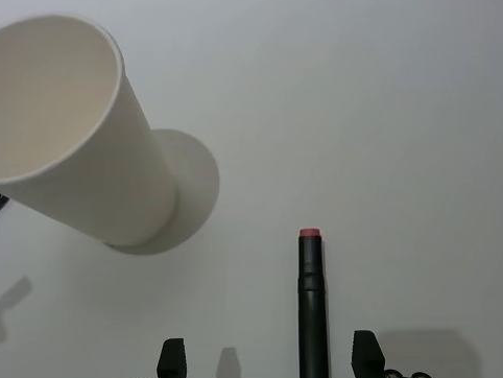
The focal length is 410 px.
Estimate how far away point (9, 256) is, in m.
0.274
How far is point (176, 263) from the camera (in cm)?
25.6
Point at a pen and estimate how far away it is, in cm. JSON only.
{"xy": [313, 322], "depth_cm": 21.6}
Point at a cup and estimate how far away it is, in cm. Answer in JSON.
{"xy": [54, 132], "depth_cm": 22.8}
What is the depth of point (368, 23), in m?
0.304
